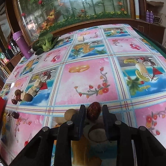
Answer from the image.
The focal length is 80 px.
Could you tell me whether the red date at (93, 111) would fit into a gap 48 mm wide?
Yes.
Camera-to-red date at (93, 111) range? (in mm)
115
